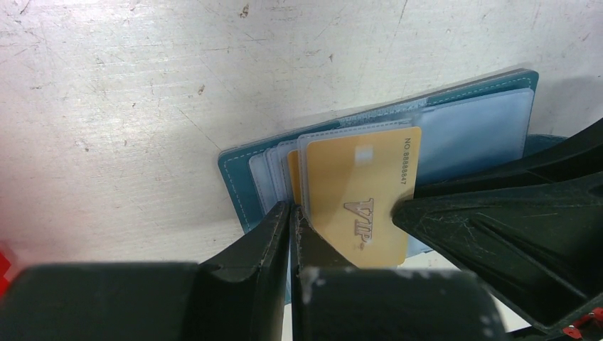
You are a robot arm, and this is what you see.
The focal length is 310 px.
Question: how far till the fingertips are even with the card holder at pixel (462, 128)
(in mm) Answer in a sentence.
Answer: Looking down the gripper's axis, the fingertips are behind the card holder at pixel (462, 128) by 34 mm.

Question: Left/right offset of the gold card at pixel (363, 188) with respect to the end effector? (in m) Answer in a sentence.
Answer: The left-right offset of the gold card at pixel (363, 188) with respect to the end effector is 0.035 m to the right.

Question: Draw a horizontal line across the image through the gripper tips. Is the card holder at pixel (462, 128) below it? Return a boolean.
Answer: False.

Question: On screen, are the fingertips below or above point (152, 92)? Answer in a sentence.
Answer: The fingertips appear below point (152, 92) in the 2D image.

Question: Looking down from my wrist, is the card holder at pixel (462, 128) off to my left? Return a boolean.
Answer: false

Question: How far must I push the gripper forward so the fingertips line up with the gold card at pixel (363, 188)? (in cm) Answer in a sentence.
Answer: For the fingertips to be even with the gold card at pixel (363, 188), the arm must advance 0.8 cm.

